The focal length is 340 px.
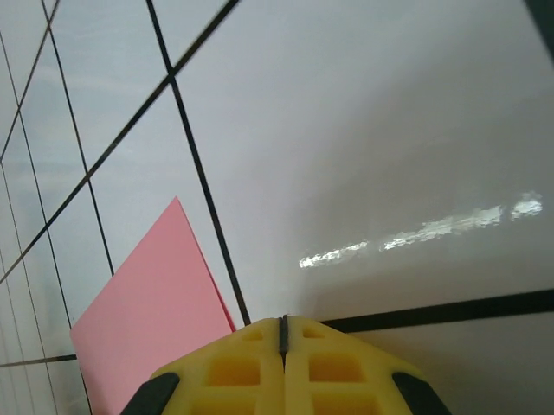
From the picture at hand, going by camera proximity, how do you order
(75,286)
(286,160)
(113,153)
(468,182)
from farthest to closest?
(75,286), (113,153), (286,160), (468,182)

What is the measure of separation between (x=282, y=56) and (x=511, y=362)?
0.09 m

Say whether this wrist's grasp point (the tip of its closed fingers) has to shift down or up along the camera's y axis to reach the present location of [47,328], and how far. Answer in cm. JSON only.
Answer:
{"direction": "down", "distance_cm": 6.9}

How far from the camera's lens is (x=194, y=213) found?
0.426 feet

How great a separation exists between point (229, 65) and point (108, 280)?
0.474 ft

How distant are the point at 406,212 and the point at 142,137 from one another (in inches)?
4.65

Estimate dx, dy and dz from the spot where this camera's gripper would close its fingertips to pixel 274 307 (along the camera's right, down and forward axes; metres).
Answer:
(-0.003, -0.004, 0.014)

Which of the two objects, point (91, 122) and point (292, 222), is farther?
point (91, 122)

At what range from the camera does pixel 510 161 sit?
0.205ft

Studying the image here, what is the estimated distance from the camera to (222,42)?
109 mm

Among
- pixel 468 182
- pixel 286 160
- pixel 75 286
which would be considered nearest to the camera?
pixel 468 182

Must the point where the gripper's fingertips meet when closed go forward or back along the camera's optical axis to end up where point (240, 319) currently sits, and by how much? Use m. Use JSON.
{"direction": "forward", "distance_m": 0.026}

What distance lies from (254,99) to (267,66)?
0.01 metres

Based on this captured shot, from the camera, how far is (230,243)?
11.8 cm

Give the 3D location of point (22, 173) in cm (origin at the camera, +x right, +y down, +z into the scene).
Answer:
(-21.6, -3.2, 28.8)

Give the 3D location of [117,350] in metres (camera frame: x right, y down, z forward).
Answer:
(-0.092, 0.080, 0.196)

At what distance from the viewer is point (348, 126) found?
0.08m

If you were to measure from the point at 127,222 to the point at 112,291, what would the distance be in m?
0.05

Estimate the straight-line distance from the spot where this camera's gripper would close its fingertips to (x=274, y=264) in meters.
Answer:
0.02

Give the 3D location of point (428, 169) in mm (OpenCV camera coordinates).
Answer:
(32, -9, 72)

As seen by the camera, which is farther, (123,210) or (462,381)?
(123,210)

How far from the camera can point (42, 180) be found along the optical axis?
0.25 m

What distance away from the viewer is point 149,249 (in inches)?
6.15

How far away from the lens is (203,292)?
0.13 metres

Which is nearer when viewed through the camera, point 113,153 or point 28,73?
point 113,153

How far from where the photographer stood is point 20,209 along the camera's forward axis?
0.31 metres

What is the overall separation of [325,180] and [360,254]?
2.1 cm
